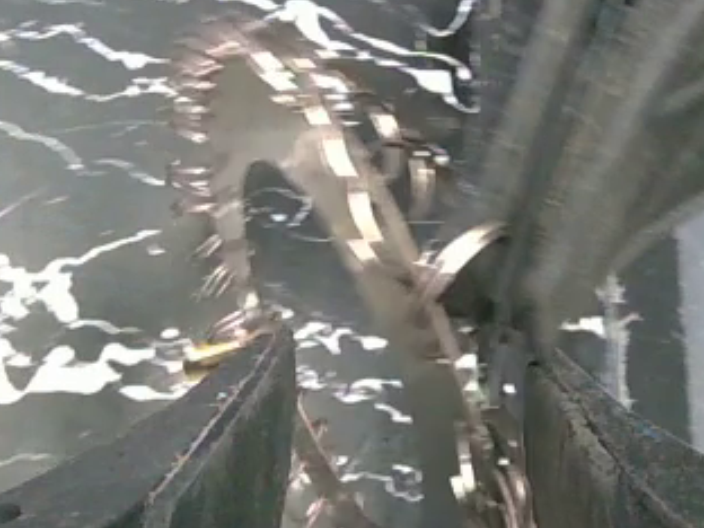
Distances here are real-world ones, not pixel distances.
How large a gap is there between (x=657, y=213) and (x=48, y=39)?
31.3cm

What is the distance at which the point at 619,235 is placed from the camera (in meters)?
0.128

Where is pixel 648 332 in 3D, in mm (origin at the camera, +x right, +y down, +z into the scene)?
(162, 37, 472)

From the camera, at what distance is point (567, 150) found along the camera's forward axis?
0.115 meters

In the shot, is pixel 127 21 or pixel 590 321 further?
pixel 590 321

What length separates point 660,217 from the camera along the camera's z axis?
0.136m

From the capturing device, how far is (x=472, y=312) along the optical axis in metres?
0.122

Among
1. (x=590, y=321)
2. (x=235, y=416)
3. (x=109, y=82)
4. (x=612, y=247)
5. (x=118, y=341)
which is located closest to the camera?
(x=235, y=416)

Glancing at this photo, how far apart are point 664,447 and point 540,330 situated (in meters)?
0.027

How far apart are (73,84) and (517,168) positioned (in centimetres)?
30.1

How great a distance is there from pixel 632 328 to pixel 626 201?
0.364 meters

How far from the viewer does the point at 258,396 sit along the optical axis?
11.6 cm

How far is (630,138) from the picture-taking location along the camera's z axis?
0.116 m

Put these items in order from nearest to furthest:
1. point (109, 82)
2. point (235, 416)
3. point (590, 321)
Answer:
point (235, 416), point (109, 82), point (590, 321)

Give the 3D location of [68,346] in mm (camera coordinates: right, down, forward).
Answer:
(-108, 31, 347)

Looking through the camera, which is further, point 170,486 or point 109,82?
point 109,82

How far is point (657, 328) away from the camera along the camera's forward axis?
0.476 meters

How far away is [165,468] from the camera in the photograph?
0.090 metres

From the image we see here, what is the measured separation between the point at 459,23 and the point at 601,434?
16.30 inches

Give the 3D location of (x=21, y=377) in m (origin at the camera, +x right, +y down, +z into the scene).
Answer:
(-0.122, 0.042, 0.337)

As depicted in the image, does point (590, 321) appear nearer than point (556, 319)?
No

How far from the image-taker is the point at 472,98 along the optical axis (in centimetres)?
47.0

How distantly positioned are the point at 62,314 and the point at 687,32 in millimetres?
287
